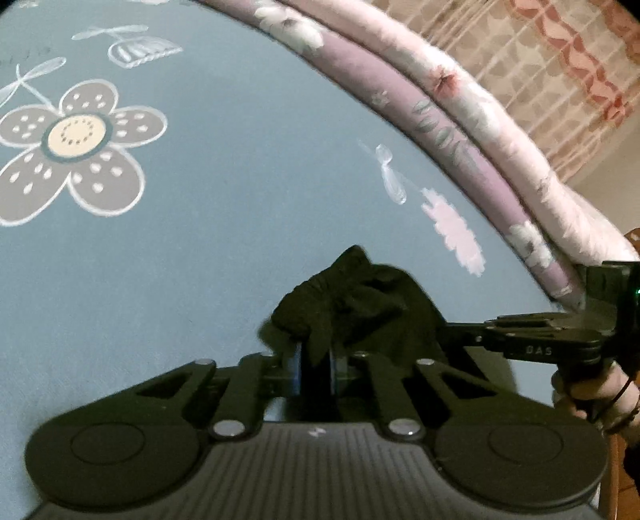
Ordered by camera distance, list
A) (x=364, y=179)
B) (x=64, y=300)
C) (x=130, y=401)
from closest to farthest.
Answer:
1. (x=130, y=401)
2. (x=64, y=300)
3. (x=364, y=179)

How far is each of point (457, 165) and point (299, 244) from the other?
1.628ft

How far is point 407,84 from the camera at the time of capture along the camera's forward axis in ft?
1.67

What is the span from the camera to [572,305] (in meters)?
0.62

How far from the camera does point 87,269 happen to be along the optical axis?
123mm

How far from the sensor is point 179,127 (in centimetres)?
21.1

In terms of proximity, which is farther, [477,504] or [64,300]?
[64,300]

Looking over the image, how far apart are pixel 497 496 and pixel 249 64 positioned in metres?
0.48

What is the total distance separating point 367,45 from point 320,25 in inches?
4.47

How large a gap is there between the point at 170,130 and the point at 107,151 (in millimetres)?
60

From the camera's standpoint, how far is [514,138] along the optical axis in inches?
19.61

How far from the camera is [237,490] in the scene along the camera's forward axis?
0.138ft

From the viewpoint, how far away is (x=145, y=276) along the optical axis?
0.14 m

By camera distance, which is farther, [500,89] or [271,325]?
[500,89]

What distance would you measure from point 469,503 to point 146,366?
0.458ft

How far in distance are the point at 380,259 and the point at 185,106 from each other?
9.23 inches

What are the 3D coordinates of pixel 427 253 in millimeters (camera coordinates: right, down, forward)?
(121, -22, 325)

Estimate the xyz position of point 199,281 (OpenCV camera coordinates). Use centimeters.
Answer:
(-6.9, 0.5, 16.1)

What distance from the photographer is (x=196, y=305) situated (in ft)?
0.50

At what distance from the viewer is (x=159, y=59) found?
0.24 meters

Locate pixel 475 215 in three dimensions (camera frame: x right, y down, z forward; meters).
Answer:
(0.314, -0.115, 0.543)

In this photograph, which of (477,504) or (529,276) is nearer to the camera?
(477,504)

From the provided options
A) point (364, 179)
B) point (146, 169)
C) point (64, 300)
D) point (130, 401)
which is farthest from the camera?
point (364, 179)
